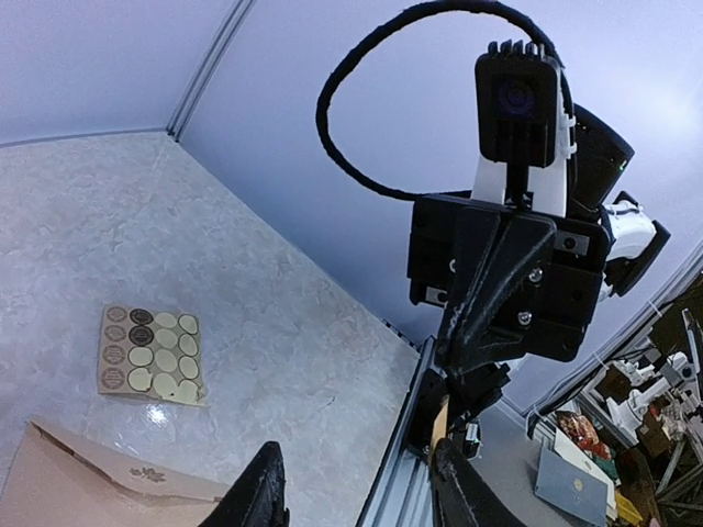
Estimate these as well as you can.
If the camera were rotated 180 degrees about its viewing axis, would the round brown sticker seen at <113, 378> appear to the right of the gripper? Yes
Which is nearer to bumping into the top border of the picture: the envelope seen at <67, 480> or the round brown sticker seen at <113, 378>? The round brown sticker
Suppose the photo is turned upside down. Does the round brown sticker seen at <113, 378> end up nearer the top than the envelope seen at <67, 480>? No
